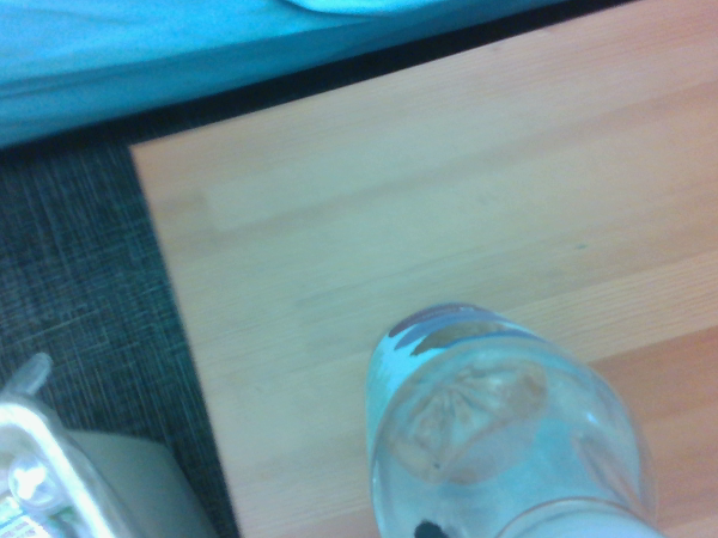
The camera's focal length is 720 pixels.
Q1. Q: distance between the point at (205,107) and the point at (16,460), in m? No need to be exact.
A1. 0.60

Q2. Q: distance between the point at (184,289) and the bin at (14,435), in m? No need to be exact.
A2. 0.20

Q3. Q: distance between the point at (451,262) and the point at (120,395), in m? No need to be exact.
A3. 0.64

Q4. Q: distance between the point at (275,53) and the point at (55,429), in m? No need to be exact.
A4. 0.44

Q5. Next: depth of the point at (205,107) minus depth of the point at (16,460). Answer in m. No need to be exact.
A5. 0.45

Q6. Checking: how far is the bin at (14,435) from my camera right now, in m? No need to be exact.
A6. 0.56

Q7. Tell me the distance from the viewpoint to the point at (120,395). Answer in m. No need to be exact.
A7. 0.97

